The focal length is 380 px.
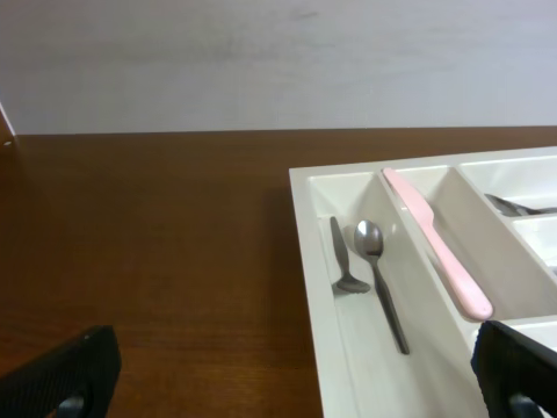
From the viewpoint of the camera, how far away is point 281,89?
0.582 metres

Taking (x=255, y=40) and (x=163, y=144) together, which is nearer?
(x=255, y=40)

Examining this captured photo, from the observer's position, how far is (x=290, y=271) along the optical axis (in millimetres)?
350

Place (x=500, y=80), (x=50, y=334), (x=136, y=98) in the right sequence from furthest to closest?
(x=136, y=98) → (x=500, y=80) → (x=50, y=334)

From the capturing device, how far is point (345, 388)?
21.0cm

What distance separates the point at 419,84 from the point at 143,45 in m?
0.417

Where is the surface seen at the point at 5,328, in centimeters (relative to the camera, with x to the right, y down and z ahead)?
(-22.8, 9.9, 32.5)

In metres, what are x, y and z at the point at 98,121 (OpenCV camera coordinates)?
(-0.303, -0.148, 0.650)

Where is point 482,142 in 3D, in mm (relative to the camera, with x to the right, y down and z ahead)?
(297, -97, 530)

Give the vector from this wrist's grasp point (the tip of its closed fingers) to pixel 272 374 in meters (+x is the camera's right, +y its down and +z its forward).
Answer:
(-0.009, 0.083, 0.171)

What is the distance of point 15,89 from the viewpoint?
63.8 centimetres

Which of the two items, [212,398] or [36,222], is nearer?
[212,398]

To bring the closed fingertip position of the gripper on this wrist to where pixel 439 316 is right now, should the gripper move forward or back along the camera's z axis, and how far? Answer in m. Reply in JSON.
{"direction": "forward", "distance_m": 0.164}

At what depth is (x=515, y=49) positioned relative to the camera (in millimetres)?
508

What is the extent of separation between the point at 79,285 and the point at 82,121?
15.53 inches

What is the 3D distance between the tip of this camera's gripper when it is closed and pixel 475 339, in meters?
0.181

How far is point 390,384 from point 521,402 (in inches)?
7.52

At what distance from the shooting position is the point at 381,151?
0.531 m

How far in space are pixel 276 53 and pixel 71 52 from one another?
0.317 metres

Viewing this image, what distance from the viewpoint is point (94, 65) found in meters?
0.598

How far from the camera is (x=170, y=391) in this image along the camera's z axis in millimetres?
263

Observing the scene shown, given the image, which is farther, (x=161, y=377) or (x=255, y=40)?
(x=255, y=40)

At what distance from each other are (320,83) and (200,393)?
45.7 centimetres

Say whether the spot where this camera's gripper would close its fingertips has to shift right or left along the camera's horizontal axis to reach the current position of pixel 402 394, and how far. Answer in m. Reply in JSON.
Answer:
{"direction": "right", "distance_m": 0.078}

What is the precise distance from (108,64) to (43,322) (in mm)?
421

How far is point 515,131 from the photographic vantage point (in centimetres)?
55.1

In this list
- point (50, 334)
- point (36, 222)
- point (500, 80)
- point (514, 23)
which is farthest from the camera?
point (500, 80)
